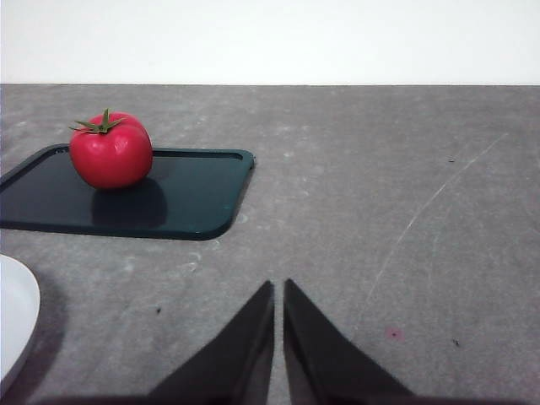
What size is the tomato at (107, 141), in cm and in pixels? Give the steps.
Actual size ≈ 7.7 cm
Edge pixels: (97, 116), (125, 186)
Apparent size = √((125 − 97)² + (186 − 116)²) = 75 px
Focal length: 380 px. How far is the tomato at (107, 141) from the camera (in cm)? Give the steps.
Distance = focal length × actual size ÷ apparent size = 380 × 7.7 ÷ 75 = 39.0 cm
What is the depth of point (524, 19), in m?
0.599
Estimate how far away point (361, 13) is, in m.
0.619
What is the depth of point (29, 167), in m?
0.444
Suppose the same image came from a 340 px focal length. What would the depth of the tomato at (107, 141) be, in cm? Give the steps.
Distance = focal length × actual size ÷ apparent size = 340 × 7.7 ÷ 75 = 34.9 cm
